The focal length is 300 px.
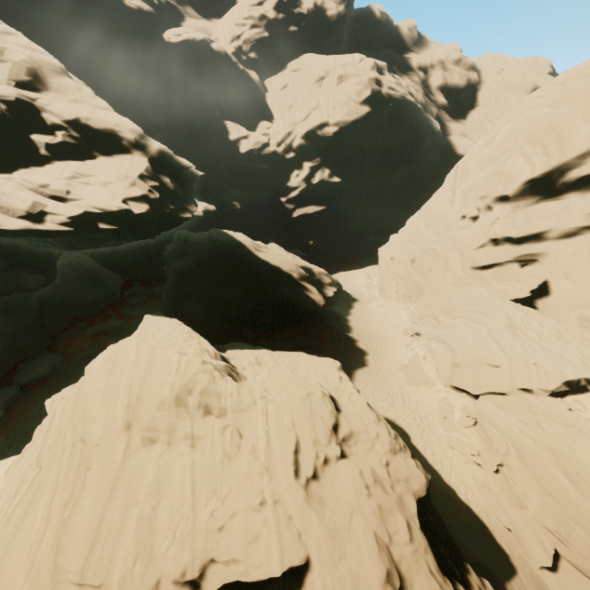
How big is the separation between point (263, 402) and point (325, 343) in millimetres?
17641

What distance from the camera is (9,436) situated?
60.4ft

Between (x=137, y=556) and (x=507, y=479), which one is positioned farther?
(x=507, y=479)

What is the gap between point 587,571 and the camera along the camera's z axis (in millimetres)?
13879

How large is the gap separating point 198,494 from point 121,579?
2.46 m

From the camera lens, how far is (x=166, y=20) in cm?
6220

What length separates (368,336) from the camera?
31757mm

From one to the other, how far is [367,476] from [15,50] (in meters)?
34.6

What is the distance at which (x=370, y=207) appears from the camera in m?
65.4

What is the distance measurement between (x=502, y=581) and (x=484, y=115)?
9843 cm

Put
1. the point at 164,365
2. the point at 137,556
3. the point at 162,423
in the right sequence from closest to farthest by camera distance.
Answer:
the point at 137,556, the point at 162,423, the point at 164,365

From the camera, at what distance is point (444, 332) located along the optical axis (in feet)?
79.6

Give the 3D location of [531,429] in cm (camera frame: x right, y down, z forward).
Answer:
(1401, 795, 1768)

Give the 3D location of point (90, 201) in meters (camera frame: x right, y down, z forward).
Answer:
(-12.01, -5.50, 17.46)

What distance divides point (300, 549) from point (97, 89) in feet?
246

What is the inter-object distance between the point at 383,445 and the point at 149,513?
9.17 meters

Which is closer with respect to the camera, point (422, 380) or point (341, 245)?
point (422, 380)

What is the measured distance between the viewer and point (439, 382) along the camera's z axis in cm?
2360

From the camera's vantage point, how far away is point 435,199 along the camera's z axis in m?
37.7

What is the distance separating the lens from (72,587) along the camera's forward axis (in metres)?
7.99

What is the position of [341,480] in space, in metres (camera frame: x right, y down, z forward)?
(1.72, 6.91, 11.11)

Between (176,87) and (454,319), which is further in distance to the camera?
(176,87)

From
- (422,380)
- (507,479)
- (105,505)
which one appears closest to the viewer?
(105,505)
